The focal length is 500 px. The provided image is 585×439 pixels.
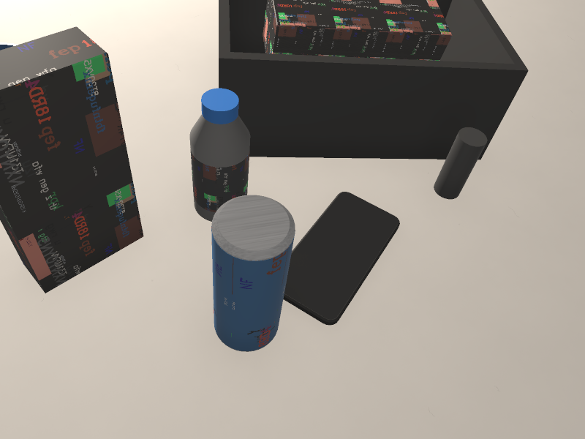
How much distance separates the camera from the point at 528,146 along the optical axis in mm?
610

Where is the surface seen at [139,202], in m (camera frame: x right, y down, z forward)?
(-0.149, -0.017, 0.490)

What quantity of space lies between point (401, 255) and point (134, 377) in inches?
10.25

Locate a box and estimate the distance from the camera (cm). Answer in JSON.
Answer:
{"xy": [63, 157], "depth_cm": 34.5}

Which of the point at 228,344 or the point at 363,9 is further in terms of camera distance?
the point at 363,9

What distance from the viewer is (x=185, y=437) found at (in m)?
0.358

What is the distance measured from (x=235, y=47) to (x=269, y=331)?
0.412 m

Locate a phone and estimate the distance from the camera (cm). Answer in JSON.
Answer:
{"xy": [337, 256], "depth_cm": 46.4}

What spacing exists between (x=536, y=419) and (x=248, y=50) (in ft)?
1.718

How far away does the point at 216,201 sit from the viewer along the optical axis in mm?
461

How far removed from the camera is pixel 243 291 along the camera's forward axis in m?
0.331

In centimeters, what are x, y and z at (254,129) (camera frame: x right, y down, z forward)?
(-3.9, -9.3, 51.8)

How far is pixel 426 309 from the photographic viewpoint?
1.468 ft

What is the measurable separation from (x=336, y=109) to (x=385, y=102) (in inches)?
1.96

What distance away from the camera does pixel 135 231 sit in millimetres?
451

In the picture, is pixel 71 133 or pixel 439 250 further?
pixel 439 250

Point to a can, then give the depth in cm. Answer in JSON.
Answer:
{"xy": [250, 269], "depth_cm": 31.1}

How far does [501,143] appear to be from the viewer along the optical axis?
1.998 ft

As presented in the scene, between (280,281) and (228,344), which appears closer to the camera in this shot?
(280,281)

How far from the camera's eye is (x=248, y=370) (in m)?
0.394

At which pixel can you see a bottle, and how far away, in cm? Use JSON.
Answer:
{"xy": [219, 153], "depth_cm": 41.7}
